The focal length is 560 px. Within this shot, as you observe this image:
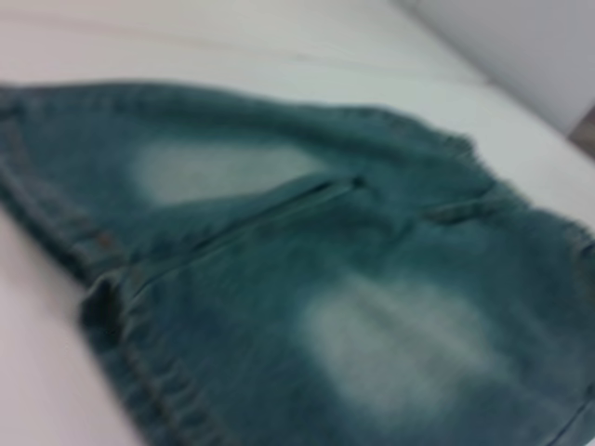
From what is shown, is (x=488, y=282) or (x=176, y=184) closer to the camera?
(x=176, y=184)

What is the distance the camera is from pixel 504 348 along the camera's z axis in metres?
0.39

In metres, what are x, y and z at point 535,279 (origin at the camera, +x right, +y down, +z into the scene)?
(0.201, 0.044, 0.471)

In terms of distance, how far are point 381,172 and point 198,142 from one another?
0.17m

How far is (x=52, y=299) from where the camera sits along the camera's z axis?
27.1 centimetres

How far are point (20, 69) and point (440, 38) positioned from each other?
874mm

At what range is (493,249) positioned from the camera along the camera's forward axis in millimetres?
477

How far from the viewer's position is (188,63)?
1.724 feet

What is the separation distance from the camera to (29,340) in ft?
0.82

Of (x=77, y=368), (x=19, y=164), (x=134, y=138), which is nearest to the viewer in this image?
(x=77, y=368)

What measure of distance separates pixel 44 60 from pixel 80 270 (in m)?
0.21

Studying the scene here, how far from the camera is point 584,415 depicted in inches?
14.77

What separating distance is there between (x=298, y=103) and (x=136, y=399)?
342 mm

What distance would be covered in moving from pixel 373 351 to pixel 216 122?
217 millimetres

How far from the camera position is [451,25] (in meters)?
1.08

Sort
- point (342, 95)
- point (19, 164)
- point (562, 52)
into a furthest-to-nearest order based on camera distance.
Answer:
point (562, 52) > point (342, 95) > point (19, 164)

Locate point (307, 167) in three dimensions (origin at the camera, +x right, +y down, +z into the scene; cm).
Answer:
(1.3, -4.7, 45.4)

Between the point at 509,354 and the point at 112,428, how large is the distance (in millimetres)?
271

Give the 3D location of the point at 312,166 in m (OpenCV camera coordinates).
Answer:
(0.017, -0.048, 0.460)

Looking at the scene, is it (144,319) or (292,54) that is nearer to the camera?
(144,319)

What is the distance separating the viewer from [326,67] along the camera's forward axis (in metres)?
0.68

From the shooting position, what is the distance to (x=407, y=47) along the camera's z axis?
925 millimetres

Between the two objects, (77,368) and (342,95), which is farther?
(342,95)
